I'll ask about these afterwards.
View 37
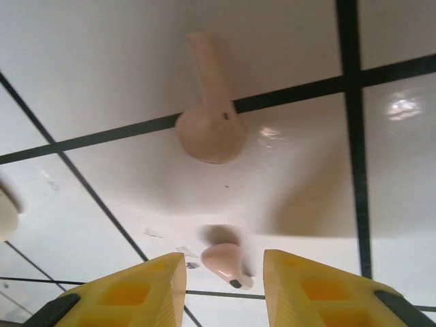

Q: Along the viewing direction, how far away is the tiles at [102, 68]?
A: Approximately 7.4 centimeters
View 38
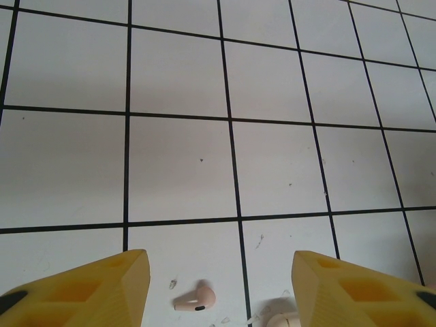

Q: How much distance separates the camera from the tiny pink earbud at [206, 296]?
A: Approximately 21.7 centimeters
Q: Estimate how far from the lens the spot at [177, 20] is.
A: Approximately 29.3 centimeters
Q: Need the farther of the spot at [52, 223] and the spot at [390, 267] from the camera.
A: The spot at [390, 267]
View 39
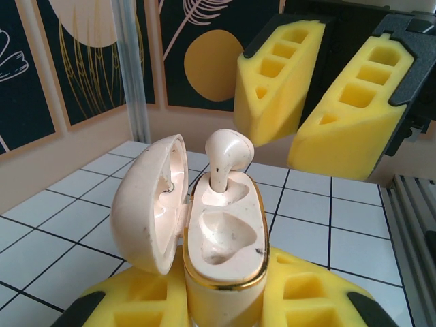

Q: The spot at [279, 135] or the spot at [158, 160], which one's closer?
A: The spot at [158, 160]
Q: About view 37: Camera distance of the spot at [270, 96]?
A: Approximately 6.7 centimeters
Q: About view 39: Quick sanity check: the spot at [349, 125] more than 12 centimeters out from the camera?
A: No
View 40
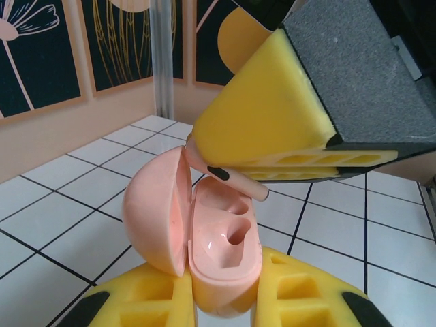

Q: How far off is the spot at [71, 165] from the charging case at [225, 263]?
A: Approximately 55.6 centimeters
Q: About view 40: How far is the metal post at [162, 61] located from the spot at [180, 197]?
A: Approximately 76.4 centimeters
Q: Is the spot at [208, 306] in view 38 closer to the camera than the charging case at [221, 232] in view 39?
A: No
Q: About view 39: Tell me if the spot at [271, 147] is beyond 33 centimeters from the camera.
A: Yes
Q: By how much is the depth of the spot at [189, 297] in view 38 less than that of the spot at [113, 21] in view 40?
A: 39.1 centimeters
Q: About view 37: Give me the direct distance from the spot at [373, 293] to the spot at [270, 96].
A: Approximately 5.2 centimeters
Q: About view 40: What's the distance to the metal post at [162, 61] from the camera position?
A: Approximately 76.8 centimeters
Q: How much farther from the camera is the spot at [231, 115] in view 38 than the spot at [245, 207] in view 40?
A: 18.9 centimeters
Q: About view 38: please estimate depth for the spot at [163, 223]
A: Approximately 22.9 centimeters
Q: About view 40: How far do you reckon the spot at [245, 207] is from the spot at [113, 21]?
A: Approximately 66.8 centimeters
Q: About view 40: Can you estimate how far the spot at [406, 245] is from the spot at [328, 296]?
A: Approximately 44.0 centimeters
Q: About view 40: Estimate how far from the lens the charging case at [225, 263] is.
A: Approximately 7.5 centimeters
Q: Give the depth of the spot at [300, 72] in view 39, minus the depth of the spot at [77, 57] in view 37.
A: 4.2 centimeters
